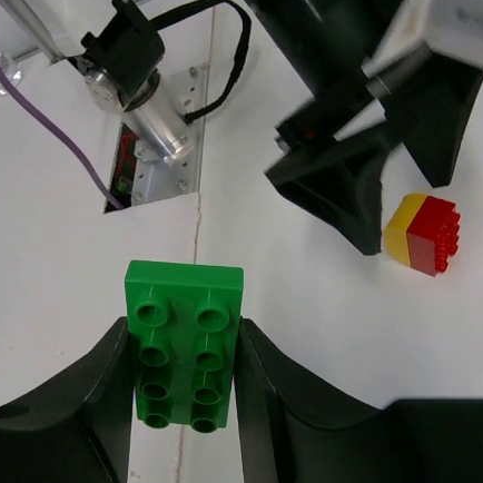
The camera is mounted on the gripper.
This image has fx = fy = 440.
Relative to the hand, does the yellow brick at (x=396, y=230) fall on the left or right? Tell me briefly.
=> From what I can see, right.
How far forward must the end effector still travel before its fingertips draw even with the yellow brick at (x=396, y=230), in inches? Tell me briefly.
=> 5.5 inches along the approach axis.
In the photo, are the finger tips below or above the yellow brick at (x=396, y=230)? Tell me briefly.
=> In the photo, the finger tips are below the yellow brick at (x=396, y=230).
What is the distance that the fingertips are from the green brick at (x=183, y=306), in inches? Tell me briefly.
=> 1.2 inches.
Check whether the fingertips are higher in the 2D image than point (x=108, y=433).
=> Yes.
